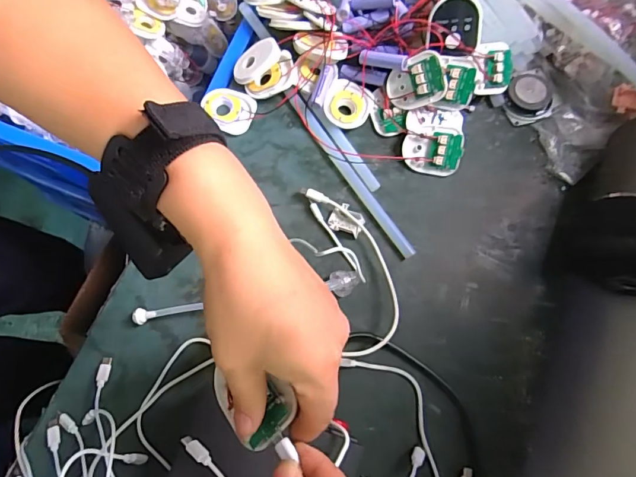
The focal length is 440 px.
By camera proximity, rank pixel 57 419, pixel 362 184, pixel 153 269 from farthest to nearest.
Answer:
pixel 362 184 > pixel 57 419 > pixel 153 269

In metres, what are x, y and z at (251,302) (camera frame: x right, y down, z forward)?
(-0.031, 0.029, 0.200)

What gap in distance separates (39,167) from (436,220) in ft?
2.002

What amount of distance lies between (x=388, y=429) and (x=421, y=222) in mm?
201

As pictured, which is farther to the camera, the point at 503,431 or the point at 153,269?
the point at 503,431

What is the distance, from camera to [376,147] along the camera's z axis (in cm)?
48.3

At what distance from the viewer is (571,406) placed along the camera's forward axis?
407 mm

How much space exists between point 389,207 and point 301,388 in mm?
287

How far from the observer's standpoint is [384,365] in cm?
41.6

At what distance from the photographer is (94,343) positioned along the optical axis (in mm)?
393

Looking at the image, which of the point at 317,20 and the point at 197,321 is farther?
the point at 317,20

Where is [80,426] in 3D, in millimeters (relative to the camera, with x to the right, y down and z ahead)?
(-207, 164, 363)

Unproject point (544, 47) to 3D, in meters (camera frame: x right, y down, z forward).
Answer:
(0.245, -0.209, 0.506)

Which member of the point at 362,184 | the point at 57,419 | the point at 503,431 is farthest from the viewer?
the point at 362,184

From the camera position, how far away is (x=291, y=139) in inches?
18.75

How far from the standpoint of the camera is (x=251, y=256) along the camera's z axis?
0.202m

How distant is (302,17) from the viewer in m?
0.478

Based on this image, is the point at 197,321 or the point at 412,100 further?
the point at 412,100

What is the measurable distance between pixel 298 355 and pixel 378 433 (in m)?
0.249

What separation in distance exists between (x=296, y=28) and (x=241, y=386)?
0.399 m

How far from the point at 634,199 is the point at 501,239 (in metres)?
0.110

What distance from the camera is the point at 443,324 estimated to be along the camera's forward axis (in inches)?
17.10

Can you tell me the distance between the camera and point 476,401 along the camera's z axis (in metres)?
0.415
